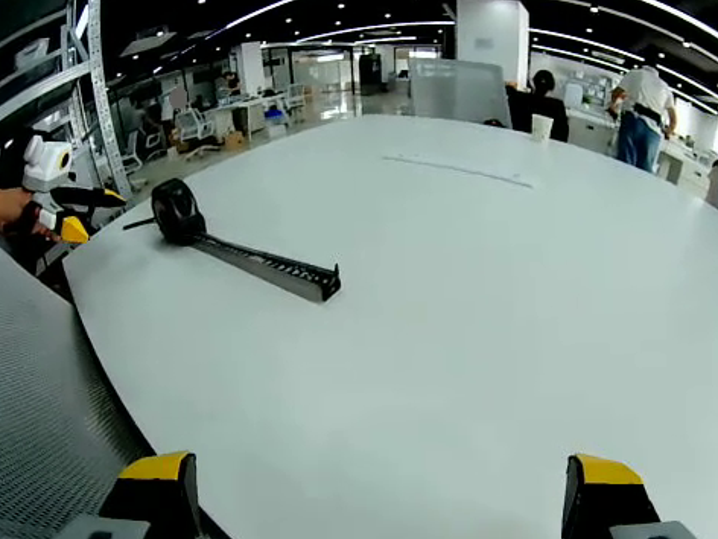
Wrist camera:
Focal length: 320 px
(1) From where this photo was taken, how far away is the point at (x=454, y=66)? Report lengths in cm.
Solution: 108.1 cm
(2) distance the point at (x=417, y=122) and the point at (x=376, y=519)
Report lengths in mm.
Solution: 883 mm
